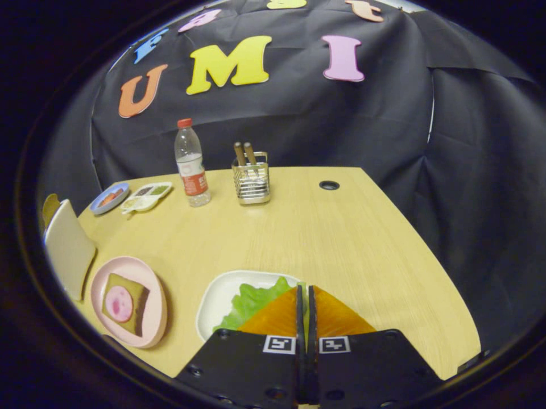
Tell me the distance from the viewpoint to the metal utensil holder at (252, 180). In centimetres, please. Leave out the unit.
41.1
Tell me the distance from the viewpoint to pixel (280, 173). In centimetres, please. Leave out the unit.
59.3
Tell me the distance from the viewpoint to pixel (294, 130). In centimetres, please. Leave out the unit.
68.5
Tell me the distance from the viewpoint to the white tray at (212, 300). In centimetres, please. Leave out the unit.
20.8
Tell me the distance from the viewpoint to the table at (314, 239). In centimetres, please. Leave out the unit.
31.5
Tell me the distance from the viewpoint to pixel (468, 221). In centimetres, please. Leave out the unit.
35.5
